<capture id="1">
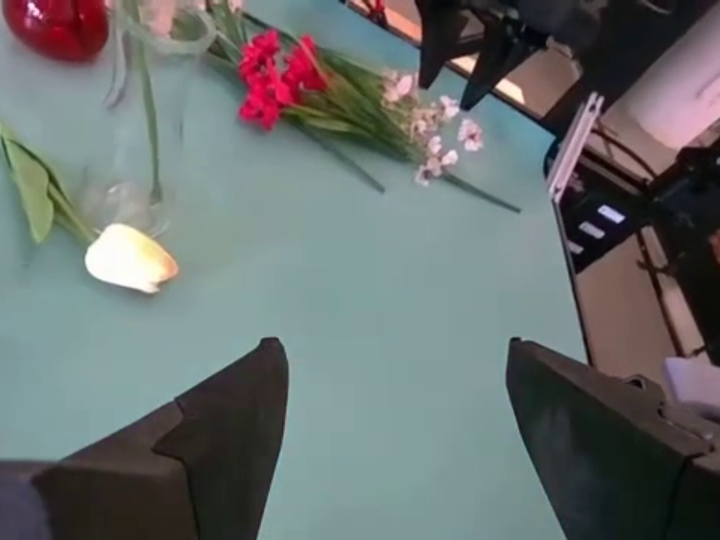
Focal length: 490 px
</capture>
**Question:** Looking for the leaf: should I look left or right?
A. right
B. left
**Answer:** B

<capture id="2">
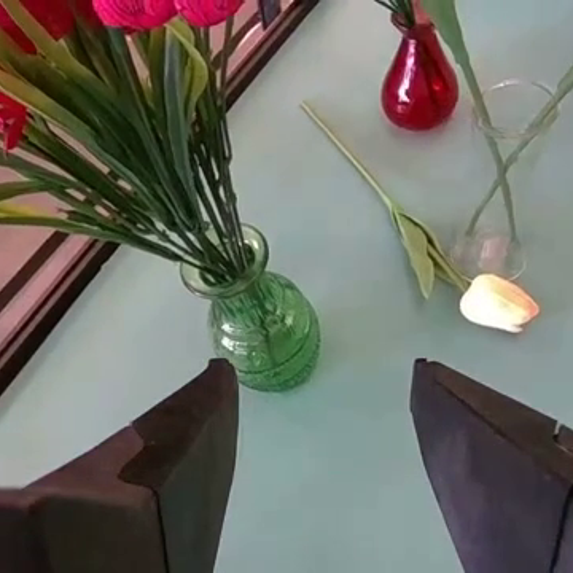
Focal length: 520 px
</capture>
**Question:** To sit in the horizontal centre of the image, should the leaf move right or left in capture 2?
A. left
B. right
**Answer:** A

